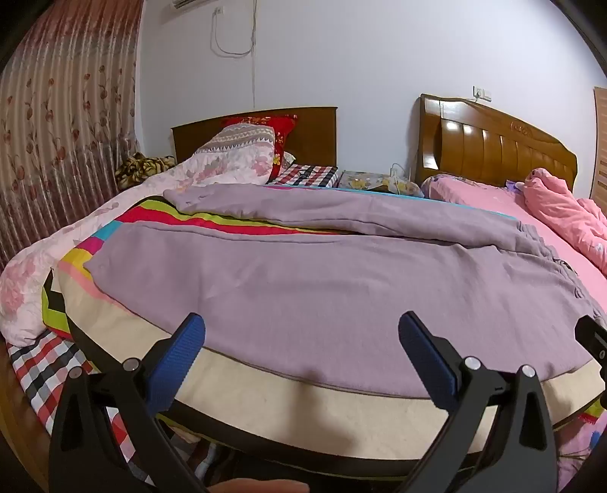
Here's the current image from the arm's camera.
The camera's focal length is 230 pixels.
excess range of the surface at (x=357, y=87) relative to the surface at (x=398, y=436)	124.2 centimetres.
camera depth of the surface at (x=357, y=284)	26.6 centimetres.
the surface at (x=417, y=86) distance from the surface at (x=398, y=436)	189.5 centimetres.
the surface at (x=417, y=86) observed depth	123.8 centimetres.
straight-line distance the surface at (x=266, y=254) to the surface at (x=357, y=87)	163.4 centimetres.
the surface at (x=257, y=426) distance from viewpoint	13.2 centimetres.
